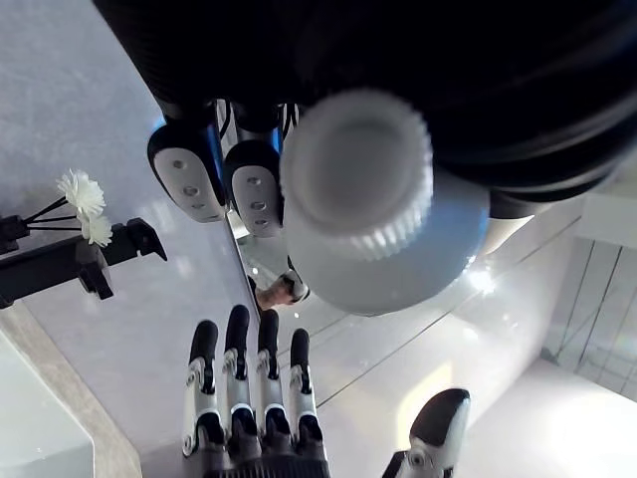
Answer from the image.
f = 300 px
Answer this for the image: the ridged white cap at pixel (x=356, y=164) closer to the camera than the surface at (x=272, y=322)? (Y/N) Y
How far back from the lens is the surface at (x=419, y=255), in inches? Maybe 3 in.
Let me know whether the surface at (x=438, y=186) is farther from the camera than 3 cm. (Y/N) Y
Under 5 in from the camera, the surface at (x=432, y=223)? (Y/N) Y
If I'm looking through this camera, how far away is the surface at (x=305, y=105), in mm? About 68 mm from the camera.
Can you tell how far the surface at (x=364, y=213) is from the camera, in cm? Estimated at 6 cm.
